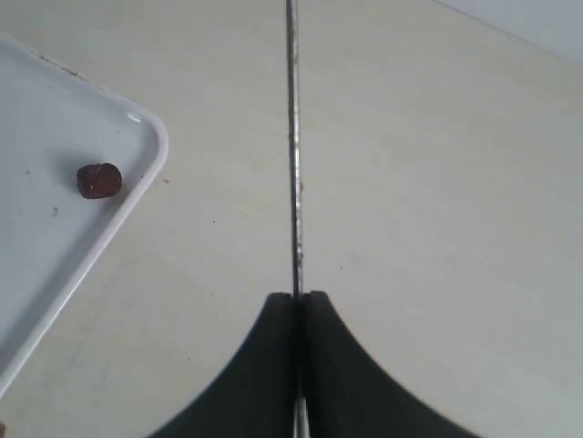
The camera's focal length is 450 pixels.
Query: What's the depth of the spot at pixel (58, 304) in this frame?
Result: 26.2 centimetres.
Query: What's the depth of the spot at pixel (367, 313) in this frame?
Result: 28.6 centimetres.
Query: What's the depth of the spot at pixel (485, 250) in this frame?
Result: 30.8 centimetres.
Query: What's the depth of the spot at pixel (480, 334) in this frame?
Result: 28.9 centimetres.
